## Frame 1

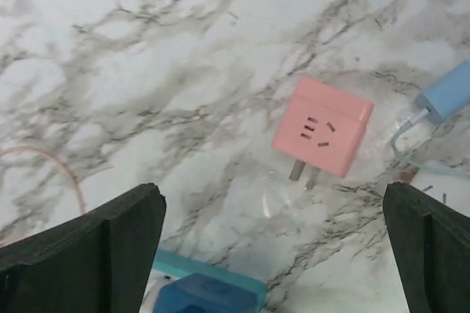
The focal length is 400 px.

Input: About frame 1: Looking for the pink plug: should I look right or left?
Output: right
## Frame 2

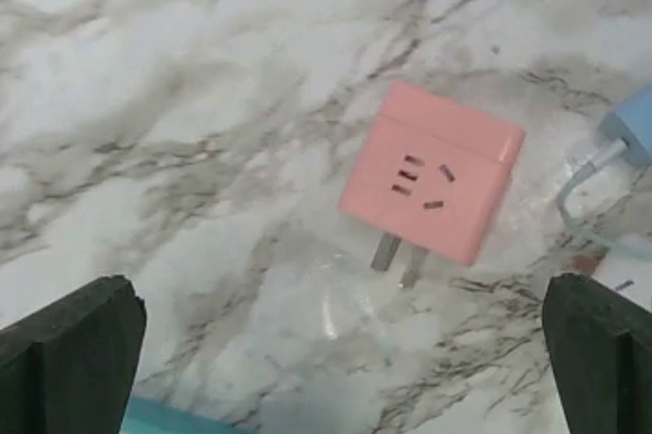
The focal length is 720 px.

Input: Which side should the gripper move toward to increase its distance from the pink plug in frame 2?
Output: left
